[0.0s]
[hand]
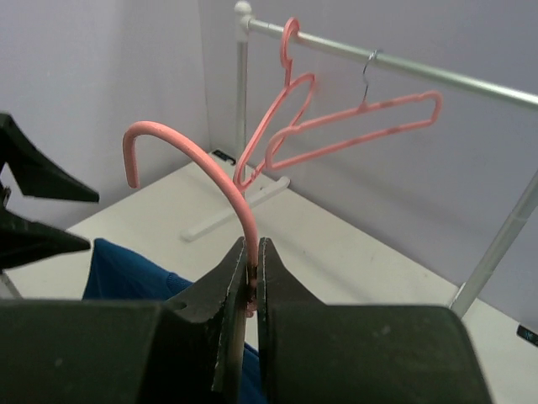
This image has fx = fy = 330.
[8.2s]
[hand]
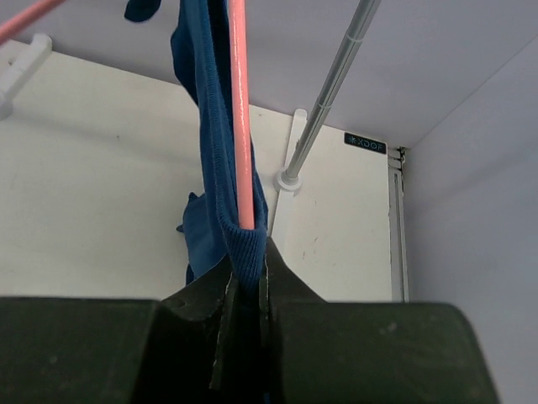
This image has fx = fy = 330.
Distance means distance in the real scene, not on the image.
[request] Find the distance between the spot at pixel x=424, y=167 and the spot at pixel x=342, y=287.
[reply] about 35.0 cm
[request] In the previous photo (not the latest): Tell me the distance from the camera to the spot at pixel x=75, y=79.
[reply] about 73.8 cm
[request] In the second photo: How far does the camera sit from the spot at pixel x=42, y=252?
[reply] about 53.6 cm
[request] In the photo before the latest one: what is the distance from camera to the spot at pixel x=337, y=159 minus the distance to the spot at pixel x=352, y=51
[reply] about 38.5 cm
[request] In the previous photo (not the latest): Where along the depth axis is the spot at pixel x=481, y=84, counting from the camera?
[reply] about 39.0 cm
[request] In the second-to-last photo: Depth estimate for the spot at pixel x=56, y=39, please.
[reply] about 67.3 cm
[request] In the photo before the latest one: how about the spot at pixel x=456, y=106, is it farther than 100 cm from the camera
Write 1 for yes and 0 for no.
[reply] 0
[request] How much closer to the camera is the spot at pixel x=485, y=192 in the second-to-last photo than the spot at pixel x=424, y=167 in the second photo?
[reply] 10.2 cm
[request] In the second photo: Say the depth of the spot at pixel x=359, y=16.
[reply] about 34.3 cm
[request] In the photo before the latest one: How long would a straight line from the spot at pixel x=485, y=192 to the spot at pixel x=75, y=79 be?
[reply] about 91.4 cm
